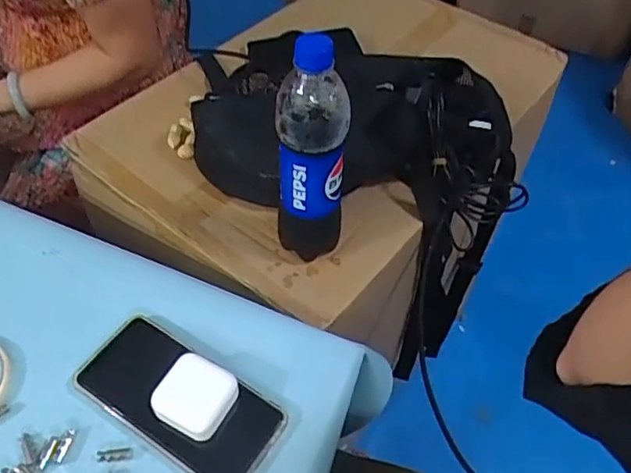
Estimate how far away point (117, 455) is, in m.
0.441
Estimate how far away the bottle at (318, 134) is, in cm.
52.7
